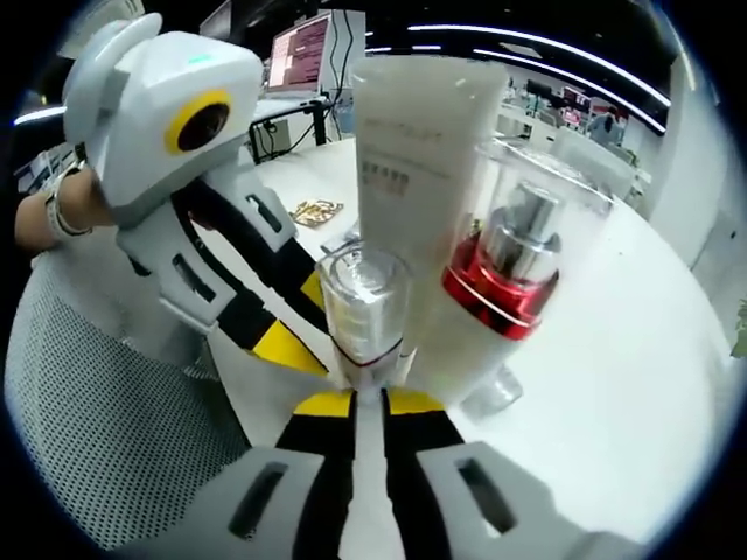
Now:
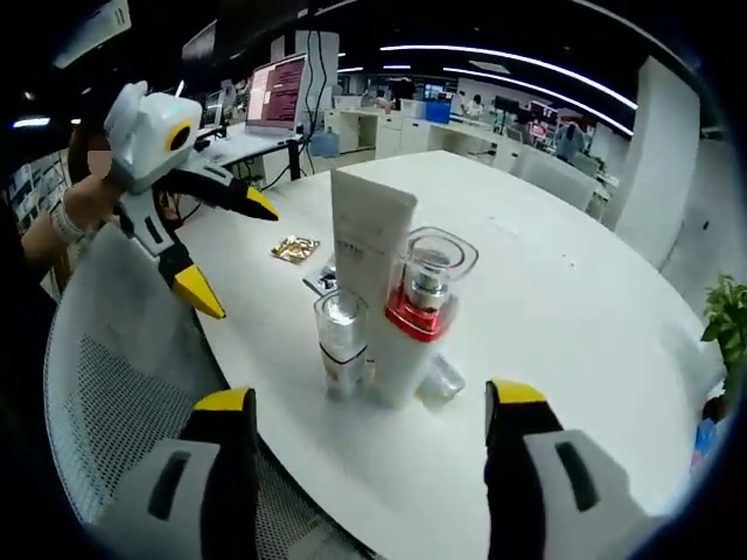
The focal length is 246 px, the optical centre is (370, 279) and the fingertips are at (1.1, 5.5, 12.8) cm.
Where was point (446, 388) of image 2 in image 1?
[499, 396]
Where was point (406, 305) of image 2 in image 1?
[484, 267]
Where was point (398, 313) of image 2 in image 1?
[467, 281]
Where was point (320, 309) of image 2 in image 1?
[329, 273]
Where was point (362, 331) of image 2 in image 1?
[397, 317]
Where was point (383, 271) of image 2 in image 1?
[443, 209]
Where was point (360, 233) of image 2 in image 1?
[403, 147]
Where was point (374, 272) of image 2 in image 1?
[426, 210]
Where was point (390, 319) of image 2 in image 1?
[450, 291]
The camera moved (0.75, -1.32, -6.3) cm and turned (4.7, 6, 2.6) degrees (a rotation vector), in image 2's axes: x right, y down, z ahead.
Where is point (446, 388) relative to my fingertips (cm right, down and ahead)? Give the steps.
Match in image 1: (499, 396)
Lens distortion: too large to triangulate
Depth ≈ 20.4 cm
Right of the camera ≈ 7.0 cm
Down from the camera ≈ 10.1 cm
Offset = (right, down, depth) − fingertips = (7.0, 10.1, 20.4) − (1.1, 5.5, 12.8) = (5.9, 4.6, 7.6) cm
Between the fingers? no
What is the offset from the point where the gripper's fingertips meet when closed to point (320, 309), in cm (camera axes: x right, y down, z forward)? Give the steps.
Match in image 1: (329, 273)
Lens distortion: small
Without the rotation = (329, 273) rotated by (-4.7, -6, -2.6) degrees = (302, 296)
Shift in x = 302 − 320 = -18 px
Pixels from centre = 302 − 370 = -68 px
Depth = (focal length × move right − pixels from centre × move ahead) / shift = (246 × 0.75 − (-68) × (-6.3)) / (-18) = (184.5 − 428.4) / (-18) = -243.9 / (-18) = 13.6 cm
Right of the camera = (x − centre x) × depth / focal length = (320 − 370) × 13.6 / 246 = -2.8 cm
Down from the camera = (y − centre y) × depth / focal length = (309 − 279) × 13.6 / 246 = 1.7 cm
Offset = (right, down, depth) − fingertips = (-2.8, 1.7, 13.6) − (1.1, 5.5, 12.8) = (-3.9, -3.8, 0.8) cm
Between the fingers? no
